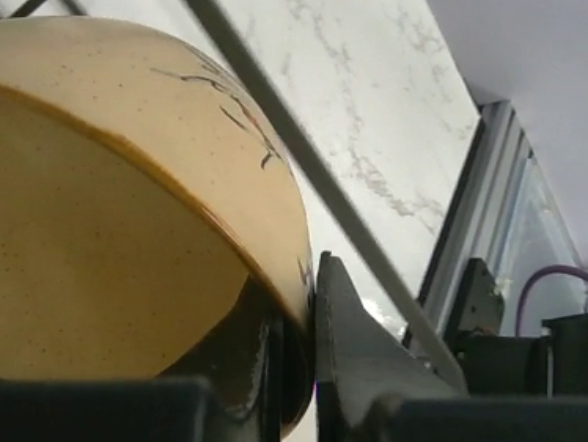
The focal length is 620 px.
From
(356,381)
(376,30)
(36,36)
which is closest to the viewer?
(356,381)

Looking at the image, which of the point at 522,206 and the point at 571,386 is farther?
the point at 522,206

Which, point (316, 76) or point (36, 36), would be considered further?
point (316, 76)

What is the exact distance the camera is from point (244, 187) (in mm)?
105

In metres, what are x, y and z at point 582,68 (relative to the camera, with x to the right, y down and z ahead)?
(0.284, -0.150, 0.592)

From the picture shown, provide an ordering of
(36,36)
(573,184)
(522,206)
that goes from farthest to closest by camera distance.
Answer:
(573,184)
(522,206)
(36,36)

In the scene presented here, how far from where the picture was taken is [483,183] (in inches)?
22.79

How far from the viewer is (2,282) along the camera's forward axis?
0.537ft

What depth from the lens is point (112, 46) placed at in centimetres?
11.0

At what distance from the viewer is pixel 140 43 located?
116 mm

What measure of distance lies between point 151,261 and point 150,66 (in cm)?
6.7

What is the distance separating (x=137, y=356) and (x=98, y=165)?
5.2 centimetres

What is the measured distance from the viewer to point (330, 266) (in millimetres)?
136

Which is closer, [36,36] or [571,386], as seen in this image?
[36,36]

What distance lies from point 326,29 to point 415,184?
144 mm

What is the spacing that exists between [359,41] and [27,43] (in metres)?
0.359

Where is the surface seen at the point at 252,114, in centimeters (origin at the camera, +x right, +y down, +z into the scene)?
(-0.9, -2.2, 12.6)

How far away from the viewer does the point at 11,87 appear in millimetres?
89

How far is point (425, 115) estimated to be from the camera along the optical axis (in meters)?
0.501

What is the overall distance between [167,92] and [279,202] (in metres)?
0.028

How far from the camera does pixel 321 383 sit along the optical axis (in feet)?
0.254

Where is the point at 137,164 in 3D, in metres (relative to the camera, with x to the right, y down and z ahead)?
(-0.023, -0.008, 0.089)

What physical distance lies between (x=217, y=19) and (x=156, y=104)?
3.04 inches
